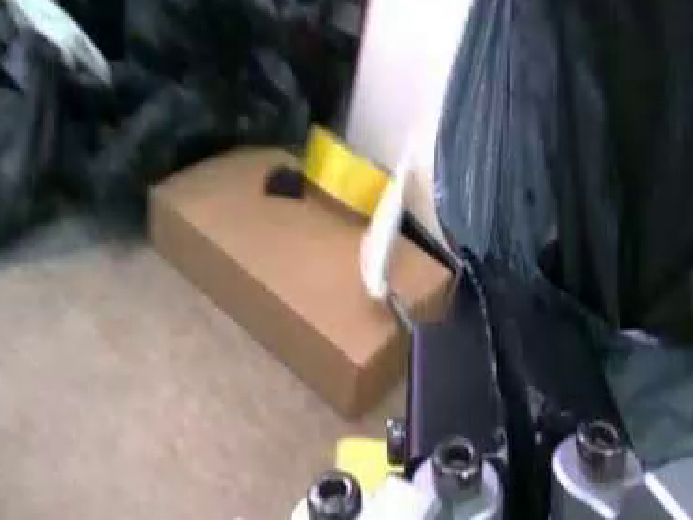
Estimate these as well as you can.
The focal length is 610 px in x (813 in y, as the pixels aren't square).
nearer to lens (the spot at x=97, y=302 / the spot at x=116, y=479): the spot at x=116, y=479
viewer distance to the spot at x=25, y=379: 55.4 centimeters
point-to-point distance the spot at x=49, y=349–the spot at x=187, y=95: 25.2 centimeters
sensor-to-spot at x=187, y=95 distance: 70.9 centimeters
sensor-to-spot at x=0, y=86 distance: 66.6 centimeters
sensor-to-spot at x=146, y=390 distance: 57.5 centimeters
